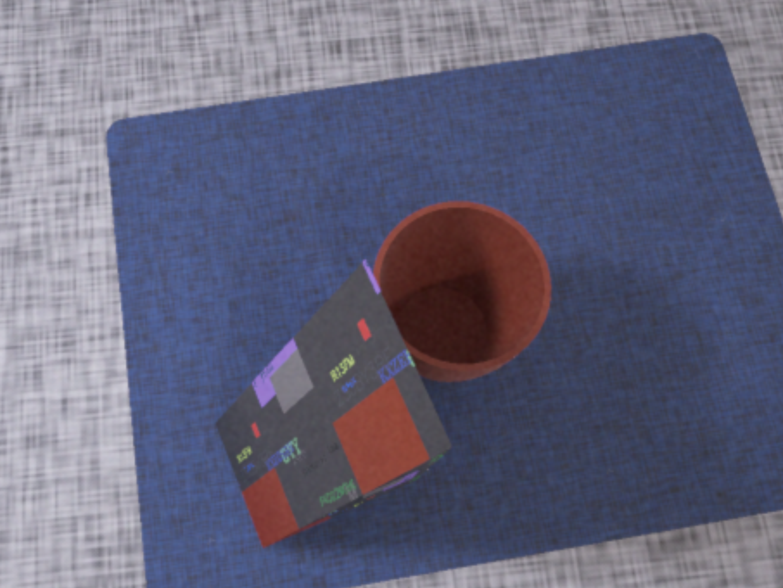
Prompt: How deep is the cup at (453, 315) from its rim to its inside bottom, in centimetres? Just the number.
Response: 9.4

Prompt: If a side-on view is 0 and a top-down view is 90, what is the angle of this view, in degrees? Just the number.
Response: 72

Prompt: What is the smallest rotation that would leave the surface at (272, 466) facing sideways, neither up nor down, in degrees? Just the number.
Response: 28

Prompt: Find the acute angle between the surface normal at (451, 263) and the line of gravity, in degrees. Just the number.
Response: 78

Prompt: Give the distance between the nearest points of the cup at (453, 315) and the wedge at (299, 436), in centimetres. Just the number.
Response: 0.8

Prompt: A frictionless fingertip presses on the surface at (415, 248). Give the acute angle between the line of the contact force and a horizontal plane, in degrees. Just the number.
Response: 7

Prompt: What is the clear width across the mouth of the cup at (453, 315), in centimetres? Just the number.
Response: 8.5

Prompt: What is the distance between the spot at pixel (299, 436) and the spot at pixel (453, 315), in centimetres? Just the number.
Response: 15.0

